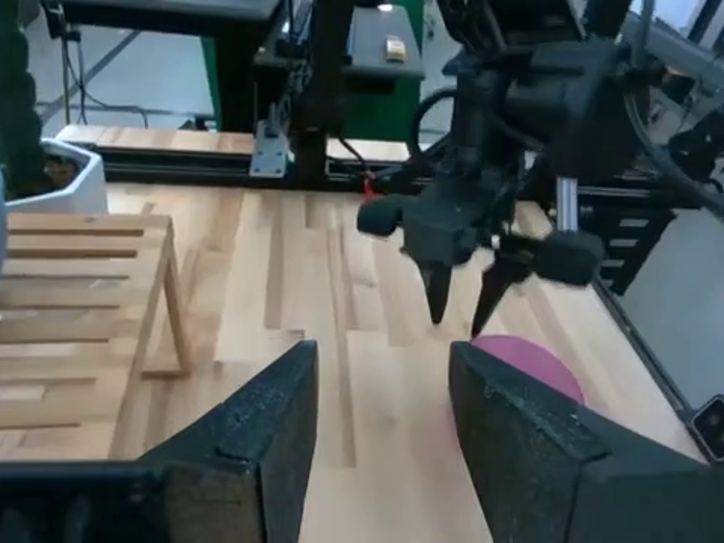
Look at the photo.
[request] Taking pixel (198, 344) as the closer one, how much farther is pixel (245, 32)?
1) 41.3 inches
2) 4.2 inches
3) 19.2 inches
4) 9.0 inches
[reply] 3
[request] Taking pixel (349, 513) as the closer one, how much farther is pixel (273, 303)?
1) 12.9 inches
2) 6.5 inches
[reply] 2
[request] Taking pixel (607, 82) as the closer one, how much farther is pixel (682, 41)?
1) 90.4 inches
2) 23.9 inches
3) 46.4 inches
[reply] 1
[request] How far away does pixel (166, 64) sit from the point where this was shot?
1) 198.7 inches
2) 128.1 inches
[reply] 2
